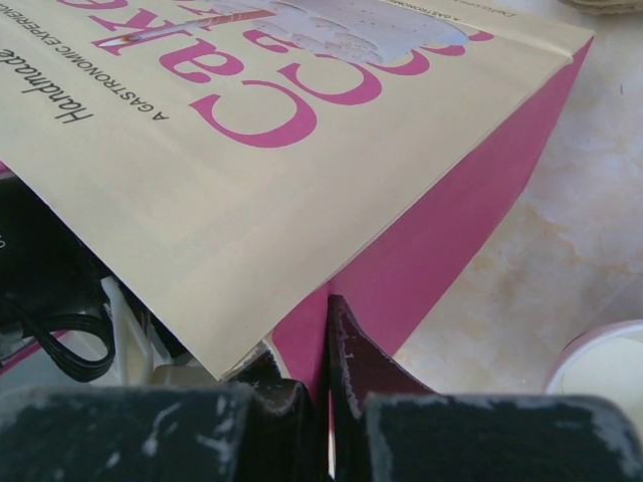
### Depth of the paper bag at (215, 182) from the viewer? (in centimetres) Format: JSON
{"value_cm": 12.3}

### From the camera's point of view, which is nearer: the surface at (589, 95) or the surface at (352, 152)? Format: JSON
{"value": "surface at (352, 152)"}

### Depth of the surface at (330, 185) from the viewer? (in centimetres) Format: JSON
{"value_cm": 12.8}

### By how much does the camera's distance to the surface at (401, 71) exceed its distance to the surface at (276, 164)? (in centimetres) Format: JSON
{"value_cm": 5.0}

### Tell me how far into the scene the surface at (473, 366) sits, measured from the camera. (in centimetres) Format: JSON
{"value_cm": 31.2}

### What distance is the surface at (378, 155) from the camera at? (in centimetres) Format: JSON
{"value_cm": 14.0}

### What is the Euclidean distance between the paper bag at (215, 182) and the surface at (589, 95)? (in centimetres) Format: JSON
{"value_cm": 29.1}

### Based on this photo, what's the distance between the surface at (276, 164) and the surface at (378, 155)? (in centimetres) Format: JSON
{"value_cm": 3.3}

